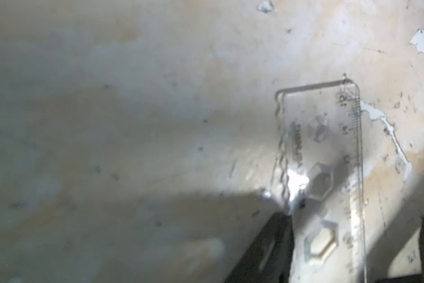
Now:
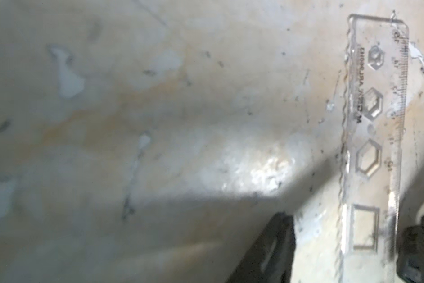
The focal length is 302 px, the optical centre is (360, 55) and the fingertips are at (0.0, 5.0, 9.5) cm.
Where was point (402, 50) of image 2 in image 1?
[351, 113]
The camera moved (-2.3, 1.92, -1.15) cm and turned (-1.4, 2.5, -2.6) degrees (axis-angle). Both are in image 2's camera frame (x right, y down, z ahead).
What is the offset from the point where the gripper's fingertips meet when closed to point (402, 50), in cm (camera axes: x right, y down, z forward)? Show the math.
Same point in image 1: (351, 113)
Lens distortion: small
Corrected for the turn = (351, 113) rotated by (1.4, -2.5, 2.6) degrees = (335, 105)
Shift in x = 335 − 402 = -67 px
Pixels from centre = 335 − 360 = -25 px
Depth = (focal length × move right − pixels from centre × move ahead) / shift = (302 × (-2.3) − (-25) × (-1.15)) / (-67) = (-694.6 − 28.75) / (-67) = -723.35 / (-67) = 10.8 cm
Right of the camera = (x − centre x) × depth / focal length = (402 − 360) × 10.8 / 302 = 1.5 cm
Down from the camera = (y − centre y) × depth / focal length = (50 − 55) × 10.8 / 302 = -0.2 cm
Offset = (right, down, depth) − fingertips = (1.5, -0.2, 10.8) − (0.0, 5.0, 9.5) = (1.5, -5.2, 1.3) cm
Would the fingertips close on that exact spot? no
